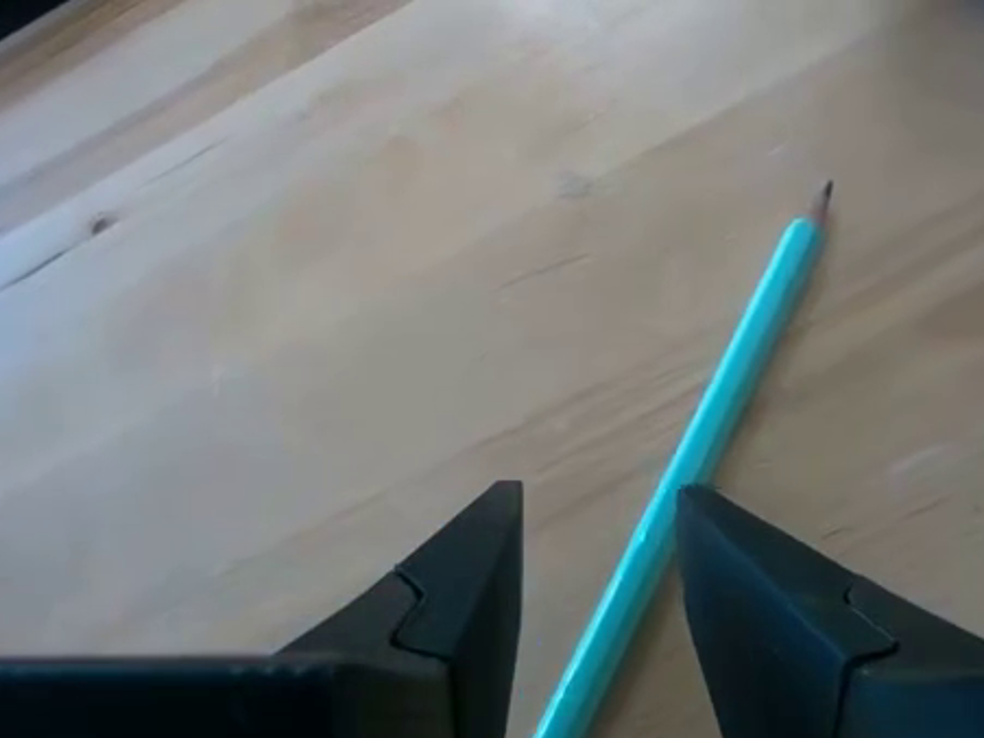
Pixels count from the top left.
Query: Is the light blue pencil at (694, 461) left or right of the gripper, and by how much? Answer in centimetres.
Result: right: 1.7
